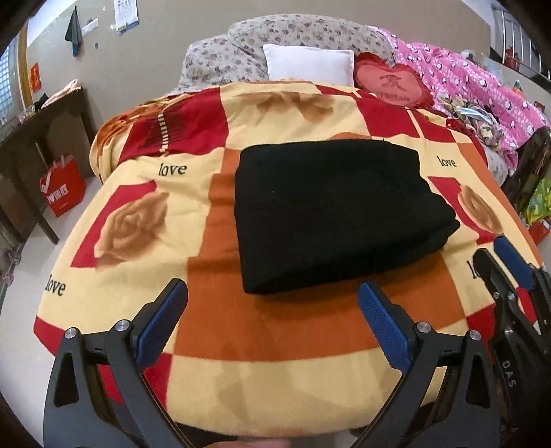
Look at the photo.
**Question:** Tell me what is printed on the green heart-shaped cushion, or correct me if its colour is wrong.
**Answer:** The heart-shaped cushion is red, not green.

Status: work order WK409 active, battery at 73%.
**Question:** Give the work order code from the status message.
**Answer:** WK409

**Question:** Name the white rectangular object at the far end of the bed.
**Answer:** A pillow

**Question:** Along the viewing direction, how far away is the point located at (331,210)? Give it in cm.
**Answer:** 15.8cm.

**Question:** What is the depth value of the checked blanket located at (192,214)? Give it in cm.
**Answer:** 22.3cm.

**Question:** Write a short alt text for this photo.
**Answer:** A folded black cloth lies on a colourful patterned bed cover, with robot gripper fingers in the foreground.

